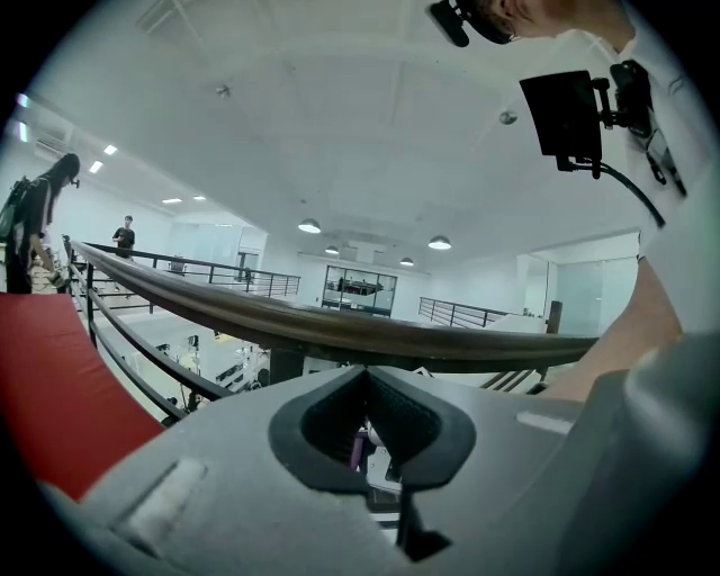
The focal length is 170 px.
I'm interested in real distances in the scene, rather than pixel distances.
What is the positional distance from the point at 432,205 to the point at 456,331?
465.8 cm

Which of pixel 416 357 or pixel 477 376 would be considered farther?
pixel 477 376

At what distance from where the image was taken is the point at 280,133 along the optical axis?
2.262 m

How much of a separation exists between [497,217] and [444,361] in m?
4.453

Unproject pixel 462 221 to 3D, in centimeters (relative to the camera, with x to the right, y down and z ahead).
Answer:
(292.8, -180.7, 437.1)

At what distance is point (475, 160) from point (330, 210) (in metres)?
4.135

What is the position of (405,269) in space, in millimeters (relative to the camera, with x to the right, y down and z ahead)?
(1995, -627, 7686)

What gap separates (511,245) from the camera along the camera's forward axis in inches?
111.28

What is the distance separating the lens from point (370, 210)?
16.109ft

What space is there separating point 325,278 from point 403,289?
3.688 m

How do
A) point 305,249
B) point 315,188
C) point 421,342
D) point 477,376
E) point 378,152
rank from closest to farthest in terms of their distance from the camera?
1. point 421,342
2. point 477,376
3. point 378,152
4. point 315,188
5. point 305,249

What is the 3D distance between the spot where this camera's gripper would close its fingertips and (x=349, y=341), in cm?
13.5

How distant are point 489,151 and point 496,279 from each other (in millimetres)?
2753

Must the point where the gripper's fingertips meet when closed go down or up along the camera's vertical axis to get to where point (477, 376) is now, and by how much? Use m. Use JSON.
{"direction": "down", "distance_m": 1.118}

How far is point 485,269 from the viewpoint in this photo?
12.491 ft

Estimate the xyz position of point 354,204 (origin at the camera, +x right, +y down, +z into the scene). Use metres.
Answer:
(-0.214, -2.279, 4.642)

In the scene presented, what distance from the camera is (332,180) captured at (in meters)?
3.684

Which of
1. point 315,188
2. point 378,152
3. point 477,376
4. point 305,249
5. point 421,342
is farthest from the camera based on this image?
point 305,249

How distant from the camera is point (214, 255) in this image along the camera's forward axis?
179.83 inches

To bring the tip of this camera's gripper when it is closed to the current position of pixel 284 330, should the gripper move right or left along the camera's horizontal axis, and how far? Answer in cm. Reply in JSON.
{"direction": "left", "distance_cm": 12.7}

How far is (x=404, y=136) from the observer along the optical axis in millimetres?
2247

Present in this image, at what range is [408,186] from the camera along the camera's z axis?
354.8 centimetres

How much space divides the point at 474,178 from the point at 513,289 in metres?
2.445

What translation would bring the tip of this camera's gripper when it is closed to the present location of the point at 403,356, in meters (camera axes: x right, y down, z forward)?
(0.054, 0.058, 0.132)

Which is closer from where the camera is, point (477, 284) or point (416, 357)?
point (416, 357)

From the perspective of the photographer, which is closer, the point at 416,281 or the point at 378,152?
the point at 378,152

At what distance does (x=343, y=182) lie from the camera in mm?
3736
